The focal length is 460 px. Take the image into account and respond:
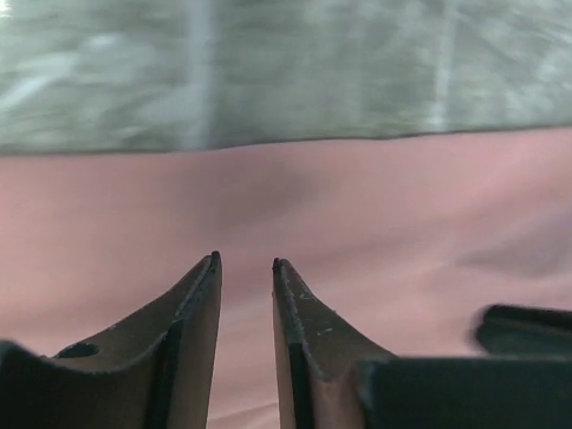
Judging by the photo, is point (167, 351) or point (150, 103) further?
point (150, 103)

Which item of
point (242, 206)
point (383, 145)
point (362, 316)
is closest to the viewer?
point (242, 206)

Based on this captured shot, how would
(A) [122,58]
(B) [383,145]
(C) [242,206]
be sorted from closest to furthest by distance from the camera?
(A) [122,58] → (C) [242,206] → (B) [383,145]

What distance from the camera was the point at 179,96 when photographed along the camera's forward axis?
0.528 feet

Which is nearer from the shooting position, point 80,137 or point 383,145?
point 80,137

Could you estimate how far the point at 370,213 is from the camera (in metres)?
0.211

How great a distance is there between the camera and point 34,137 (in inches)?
5.76

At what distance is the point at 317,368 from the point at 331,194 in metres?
0.139

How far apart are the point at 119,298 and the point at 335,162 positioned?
10.2cm

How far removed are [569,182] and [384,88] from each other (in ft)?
0.460

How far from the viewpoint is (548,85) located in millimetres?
234

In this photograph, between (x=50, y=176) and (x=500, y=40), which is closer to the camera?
(x=50, y=176)

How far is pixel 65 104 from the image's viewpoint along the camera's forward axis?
147 millimetres

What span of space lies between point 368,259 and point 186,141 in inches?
4.08

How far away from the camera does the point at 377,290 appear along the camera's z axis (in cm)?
23.1

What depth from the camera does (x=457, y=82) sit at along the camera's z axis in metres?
0.210

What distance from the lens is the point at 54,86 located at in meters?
0.143

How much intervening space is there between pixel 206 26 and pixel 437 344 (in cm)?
21.1

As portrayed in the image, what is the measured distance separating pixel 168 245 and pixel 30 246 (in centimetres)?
4.8

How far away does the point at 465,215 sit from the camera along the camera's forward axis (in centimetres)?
23.8

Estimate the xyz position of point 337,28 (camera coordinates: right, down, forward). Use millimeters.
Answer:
(19, -71, 176)

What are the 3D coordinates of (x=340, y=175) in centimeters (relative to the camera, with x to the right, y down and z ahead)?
(2.3, -1.7, 19.9)

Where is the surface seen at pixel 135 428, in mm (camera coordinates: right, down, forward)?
(-20, 29, 61)
